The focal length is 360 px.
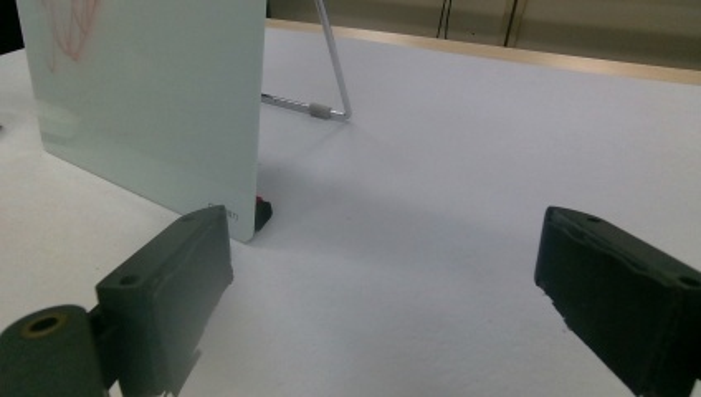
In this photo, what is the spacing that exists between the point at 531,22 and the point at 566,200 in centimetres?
134.3

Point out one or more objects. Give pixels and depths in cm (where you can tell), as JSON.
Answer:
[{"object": "board", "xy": [151, 100], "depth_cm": 20.0}, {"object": "thin metal stand", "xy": [336, 75]}]

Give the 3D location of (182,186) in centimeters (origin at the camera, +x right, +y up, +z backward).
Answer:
(-9.7, 0.7, -20.8)

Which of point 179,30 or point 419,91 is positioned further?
point 419,91

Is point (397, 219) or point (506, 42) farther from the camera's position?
point (506, 42)

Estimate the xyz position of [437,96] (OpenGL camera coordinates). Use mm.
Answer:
(81, 93, -331)

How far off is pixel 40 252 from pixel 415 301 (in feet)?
0.675

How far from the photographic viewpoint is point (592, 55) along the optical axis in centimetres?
127.3

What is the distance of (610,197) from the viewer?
0.222m

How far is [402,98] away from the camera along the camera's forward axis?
1.087 ft

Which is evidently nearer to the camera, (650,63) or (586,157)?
(586,157)

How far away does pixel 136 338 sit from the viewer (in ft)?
0.198

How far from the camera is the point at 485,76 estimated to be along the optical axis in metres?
0.363

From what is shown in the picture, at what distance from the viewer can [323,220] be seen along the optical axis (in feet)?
0.693

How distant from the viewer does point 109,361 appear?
0.196 ft

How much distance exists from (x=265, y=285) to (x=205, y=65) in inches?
4.37

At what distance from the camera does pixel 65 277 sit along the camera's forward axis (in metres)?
0.184

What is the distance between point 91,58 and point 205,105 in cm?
9.8
